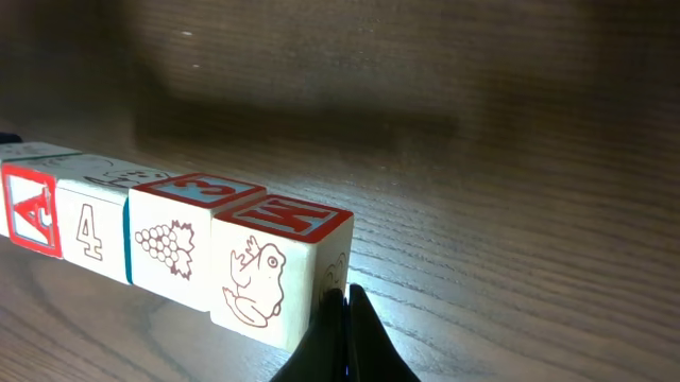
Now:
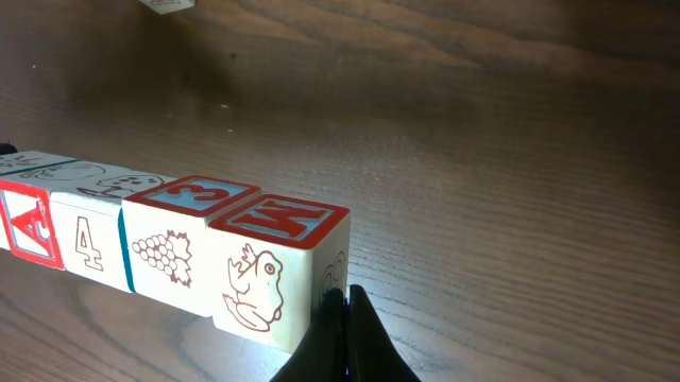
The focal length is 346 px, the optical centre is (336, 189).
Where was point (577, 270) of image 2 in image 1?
[667, 251]
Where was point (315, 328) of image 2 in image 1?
on the gripper
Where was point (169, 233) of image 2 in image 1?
moved
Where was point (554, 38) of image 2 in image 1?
out of view
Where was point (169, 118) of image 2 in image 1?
[119, 52]
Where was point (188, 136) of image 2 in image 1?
[144, 75]
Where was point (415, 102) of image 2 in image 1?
[442, 17]
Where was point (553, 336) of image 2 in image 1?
[623, 339]
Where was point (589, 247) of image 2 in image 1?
out of view
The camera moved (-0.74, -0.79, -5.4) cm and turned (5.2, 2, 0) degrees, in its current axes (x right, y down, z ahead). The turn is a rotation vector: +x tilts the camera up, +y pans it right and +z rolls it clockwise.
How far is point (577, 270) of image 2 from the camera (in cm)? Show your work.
In image 1: (667, 251)
Lens distortion: small
Without the rotation = (667, 251) rotated by (-5.2, -2, 0) degrees = (651, 281)
Disparity in x = 651 - 577 = 74 px
Pixels from centre = 651 - 336 = 315 px
Depth = (focal length * move right - pixels from centre * move ahead) / disparity = (346 * (-0.74) - 315 * (-5.4)) / 74 = (-256.04 - (-1701)) / 74 = 1444.96 / 74 = 19.5 cm
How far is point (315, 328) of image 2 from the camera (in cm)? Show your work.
In image 1: it moves with the camera, so can't triangulate
Estimated depth ≈ 7.0 cm
